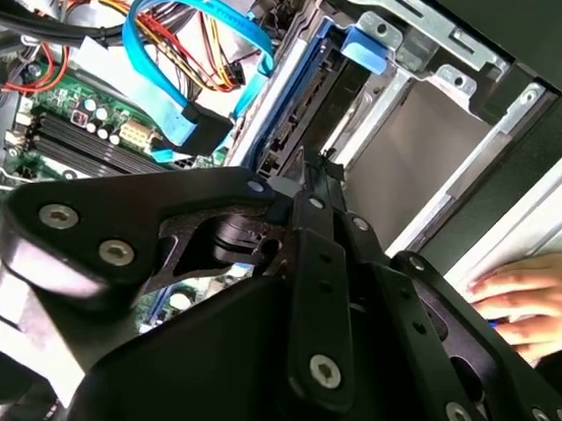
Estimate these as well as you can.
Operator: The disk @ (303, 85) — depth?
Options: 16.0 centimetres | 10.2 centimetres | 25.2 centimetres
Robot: 16.0 centimetres
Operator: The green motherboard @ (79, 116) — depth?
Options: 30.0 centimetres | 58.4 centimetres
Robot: 30.0 centimetres
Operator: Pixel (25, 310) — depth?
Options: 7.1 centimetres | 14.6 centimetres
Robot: 7.1 centimetres
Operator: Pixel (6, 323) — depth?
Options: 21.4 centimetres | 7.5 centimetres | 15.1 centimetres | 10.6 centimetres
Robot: 7.5 centimetres
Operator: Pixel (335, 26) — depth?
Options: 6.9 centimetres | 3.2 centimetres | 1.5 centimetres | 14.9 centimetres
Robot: 14.9 centimetres
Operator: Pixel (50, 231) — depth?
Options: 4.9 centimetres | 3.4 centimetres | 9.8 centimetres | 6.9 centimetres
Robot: 6.9 centimetres
